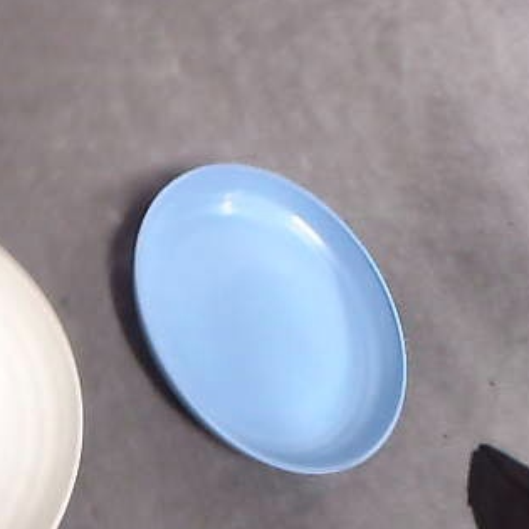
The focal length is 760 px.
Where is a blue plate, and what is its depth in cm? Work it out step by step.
Position in the image: (269, 316)
Endpoints: (195, 170), (344, 468)
Span in the image = √((344 − 195)² + (468 − 170)²) = 333 px
Physical span ≈ 19.5 cm
Depth = focal length × physical span ÷ span in the image = 760 × 19.5 ÷ 333 = 44.5 cm
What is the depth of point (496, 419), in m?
0.56
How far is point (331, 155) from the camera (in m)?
0.60
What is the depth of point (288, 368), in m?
0.46
